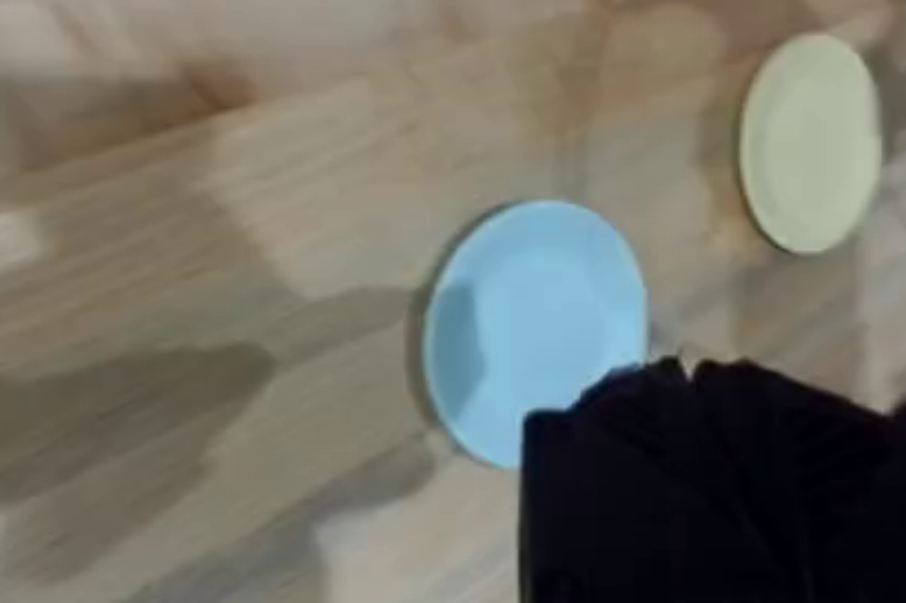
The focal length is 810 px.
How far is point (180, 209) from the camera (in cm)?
26.4
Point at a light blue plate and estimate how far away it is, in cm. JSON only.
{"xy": [537, 313], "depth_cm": 34.2}
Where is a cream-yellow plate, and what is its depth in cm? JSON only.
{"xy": [811, 136], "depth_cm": 42.7}
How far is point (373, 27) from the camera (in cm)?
29.4
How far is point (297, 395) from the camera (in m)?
0.292
